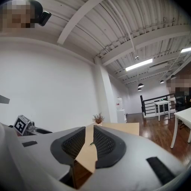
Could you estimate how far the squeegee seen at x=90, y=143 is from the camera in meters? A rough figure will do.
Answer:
0.5 m.
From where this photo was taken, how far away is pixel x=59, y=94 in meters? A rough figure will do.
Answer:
About 0.9 m from the camera.
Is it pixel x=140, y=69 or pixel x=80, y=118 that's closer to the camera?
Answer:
Pixel x=80, y=118 is closest.
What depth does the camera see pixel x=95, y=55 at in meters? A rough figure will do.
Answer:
The camera is 1.8 m from pixel x=95, y=55.
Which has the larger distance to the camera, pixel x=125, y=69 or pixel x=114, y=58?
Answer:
Farther: pixel x=125, y=69
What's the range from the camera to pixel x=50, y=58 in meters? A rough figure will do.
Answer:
It's about 0.8 m away.
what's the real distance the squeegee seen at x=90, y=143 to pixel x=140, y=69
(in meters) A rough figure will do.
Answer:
The distance is about 4.0 m.
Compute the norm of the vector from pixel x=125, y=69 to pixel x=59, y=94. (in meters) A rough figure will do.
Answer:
Straight line: 3.6 m.
